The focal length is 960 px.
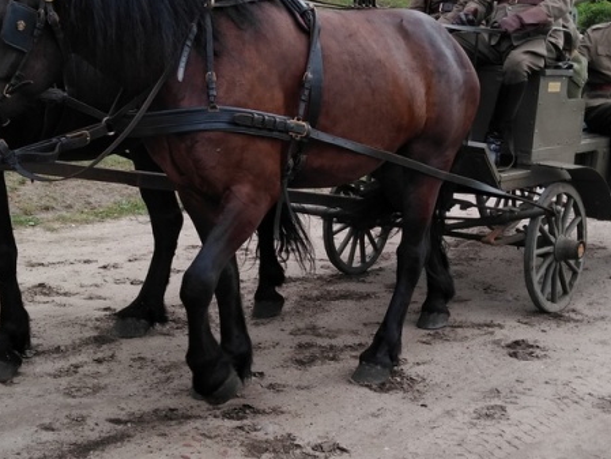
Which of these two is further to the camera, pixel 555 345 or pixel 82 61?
pixel 555 345

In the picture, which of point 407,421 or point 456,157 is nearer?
point 407,421

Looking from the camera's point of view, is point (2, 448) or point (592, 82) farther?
point (592, 82)

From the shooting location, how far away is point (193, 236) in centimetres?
855

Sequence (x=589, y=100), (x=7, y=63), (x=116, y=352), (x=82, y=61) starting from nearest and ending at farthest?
(x=7, y=63) → (x=82, y=61) → (x=116, y=352) → (x=589, y=100)

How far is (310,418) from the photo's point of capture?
4371mm

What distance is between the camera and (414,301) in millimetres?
6572

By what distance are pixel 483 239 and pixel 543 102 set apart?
94cm

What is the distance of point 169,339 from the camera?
5449 millimetres

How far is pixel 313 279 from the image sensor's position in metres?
7.06

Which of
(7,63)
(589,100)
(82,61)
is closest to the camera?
(7,63)

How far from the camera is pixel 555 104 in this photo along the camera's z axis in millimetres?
6285

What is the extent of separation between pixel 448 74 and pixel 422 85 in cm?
21

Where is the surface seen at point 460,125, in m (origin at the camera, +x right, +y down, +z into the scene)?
(0.85, -0.57, 5.35)

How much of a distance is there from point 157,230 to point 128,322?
0.57 m

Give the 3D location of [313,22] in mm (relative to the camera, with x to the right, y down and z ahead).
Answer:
(37, -979, 4544)

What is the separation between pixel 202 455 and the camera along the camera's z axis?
3.91 metres

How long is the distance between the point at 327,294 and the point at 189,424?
2.50m

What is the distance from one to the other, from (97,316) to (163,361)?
0.96m

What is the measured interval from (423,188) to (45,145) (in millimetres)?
2081

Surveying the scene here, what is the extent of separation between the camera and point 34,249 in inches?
295

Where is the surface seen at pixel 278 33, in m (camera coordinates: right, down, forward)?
(-0.13, -0.90, 4.38)

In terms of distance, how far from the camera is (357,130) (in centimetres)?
473
